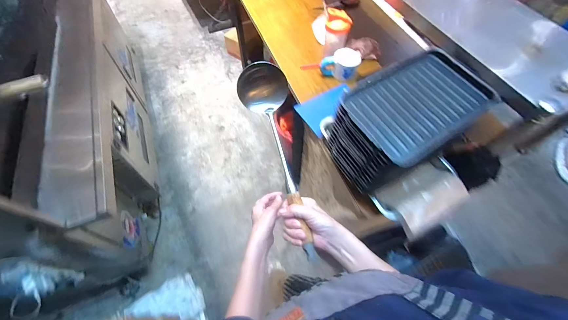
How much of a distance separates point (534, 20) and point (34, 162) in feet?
4.507

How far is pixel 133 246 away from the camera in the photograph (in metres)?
1.037

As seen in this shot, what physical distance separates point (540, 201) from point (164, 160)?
2.053 meters

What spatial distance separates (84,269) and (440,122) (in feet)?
4.002

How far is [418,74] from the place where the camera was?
0.593 metres

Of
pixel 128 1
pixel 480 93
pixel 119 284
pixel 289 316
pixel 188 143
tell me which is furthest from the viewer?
pixel 128 1

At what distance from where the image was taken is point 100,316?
44.63 inches

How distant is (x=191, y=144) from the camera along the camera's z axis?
1.572 meters

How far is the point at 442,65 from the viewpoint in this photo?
1.946 ft

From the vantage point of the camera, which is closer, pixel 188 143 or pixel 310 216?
pixel 310 216

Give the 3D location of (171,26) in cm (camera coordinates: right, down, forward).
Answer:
(-89.4, -106.6, 200.3)

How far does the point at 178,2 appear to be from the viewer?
2.129 meters

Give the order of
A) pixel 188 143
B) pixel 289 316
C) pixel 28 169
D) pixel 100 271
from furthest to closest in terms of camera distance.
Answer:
pixel 188 143 > pixel 100 271 > pixel 28 169 > pixel 289 316

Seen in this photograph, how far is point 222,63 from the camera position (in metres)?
1.859

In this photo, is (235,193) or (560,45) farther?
(235,193)

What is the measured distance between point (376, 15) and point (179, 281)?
4.813ft

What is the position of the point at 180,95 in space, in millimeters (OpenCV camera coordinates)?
(-714, -445, 1737)

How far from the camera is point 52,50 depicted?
0.925 meters

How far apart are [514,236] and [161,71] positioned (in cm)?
231.8

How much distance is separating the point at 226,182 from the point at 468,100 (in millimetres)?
1194

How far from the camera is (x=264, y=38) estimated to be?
3.319 feet

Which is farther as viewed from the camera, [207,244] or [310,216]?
[207,244]

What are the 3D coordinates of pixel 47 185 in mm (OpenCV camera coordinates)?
(-663, 71, 703)
